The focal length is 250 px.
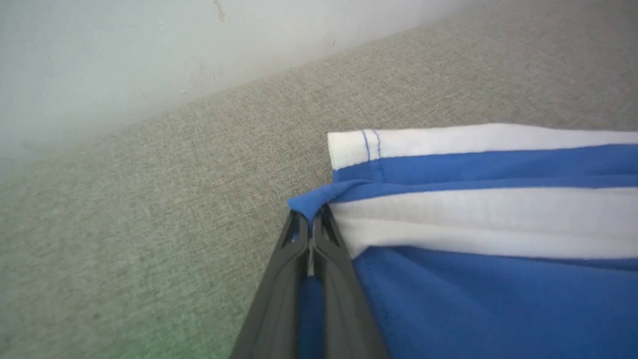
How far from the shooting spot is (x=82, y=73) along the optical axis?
18.2cm

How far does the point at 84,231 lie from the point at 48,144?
0.19 meters

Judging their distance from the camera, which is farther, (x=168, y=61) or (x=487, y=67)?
(x=168, y=61)

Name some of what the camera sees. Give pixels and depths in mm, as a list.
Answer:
- pale wall [123, 57]: 187 mm

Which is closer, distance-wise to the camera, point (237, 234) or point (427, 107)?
point (237, 234)

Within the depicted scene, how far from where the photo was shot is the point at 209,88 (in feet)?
0.81

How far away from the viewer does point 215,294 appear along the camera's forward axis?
9.2cm

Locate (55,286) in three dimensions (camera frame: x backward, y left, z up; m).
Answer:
(-0.096, 0.108, -0.044)

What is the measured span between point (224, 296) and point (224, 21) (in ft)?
0.69

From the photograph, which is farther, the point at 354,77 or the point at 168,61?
the point at 168,61

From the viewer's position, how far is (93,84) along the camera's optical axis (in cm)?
19.2

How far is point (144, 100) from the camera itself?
22.5 cm

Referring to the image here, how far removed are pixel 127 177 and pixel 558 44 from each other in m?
0.28

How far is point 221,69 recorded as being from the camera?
0.24m

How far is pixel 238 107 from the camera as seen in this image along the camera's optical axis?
145mm

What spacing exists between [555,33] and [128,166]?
0.30m

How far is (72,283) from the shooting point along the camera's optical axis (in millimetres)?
95

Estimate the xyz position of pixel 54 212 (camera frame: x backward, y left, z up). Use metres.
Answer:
(-0.113, 0.128, -0.016)
